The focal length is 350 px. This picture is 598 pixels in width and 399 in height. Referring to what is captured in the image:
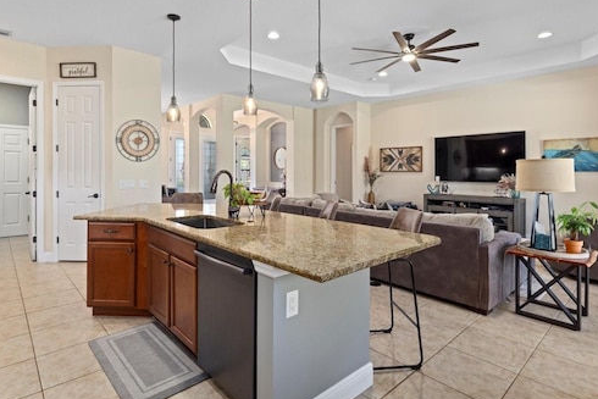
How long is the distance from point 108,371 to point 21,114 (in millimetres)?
6048

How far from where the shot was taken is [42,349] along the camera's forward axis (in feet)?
8.14

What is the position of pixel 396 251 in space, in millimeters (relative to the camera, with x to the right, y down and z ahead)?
(458, 243, 1709)

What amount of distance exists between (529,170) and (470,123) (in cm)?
397

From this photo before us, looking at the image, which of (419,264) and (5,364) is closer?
(5,364)

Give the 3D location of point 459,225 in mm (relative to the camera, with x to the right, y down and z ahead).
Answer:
(1439, 221, 3242)

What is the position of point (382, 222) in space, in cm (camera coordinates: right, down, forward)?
(85, 23, 365)

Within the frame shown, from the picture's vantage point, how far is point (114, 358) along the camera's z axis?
2.39 meters

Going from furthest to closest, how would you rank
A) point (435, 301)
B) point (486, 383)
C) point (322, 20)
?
point (322, 20) → point (435, 301) → point (486, 383)

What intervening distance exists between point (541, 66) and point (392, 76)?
232 centimetres

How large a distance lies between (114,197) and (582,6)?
5990mm

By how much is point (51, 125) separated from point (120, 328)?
3.08 meters

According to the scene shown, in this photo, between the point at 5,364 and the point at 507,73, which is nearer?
the point at 5,364

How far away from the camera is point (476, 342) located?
106 inches

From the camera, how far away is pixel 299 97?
7245mm

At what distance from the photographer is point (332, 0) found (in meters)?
3.69

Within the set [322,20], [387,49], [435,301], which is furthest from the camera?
[387,49]

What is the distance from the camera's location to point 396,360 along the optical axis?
242 centimetres

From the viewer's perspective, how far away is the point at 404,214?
2.92m

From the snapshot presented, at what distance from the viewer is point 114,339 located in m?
2.63

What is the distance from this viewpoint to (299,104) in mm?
8059

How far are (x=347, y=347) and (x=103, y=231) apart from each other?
213cm

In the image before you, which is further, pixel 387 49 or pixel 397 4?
pixel 387 49
